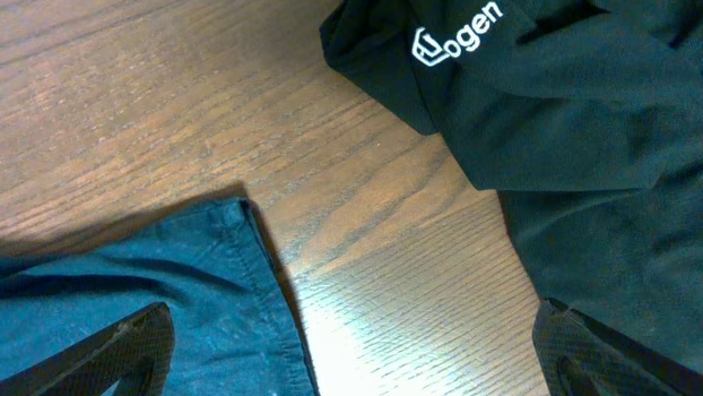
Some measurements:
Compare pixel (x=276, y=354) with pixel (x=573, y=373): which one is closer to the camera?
pixel (x=573, y=373)
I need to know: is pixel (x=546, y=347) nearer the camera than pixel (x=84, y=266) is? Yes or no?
yes
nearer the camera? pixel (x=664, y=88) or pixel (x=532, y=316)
pixel (x=664, y=88)
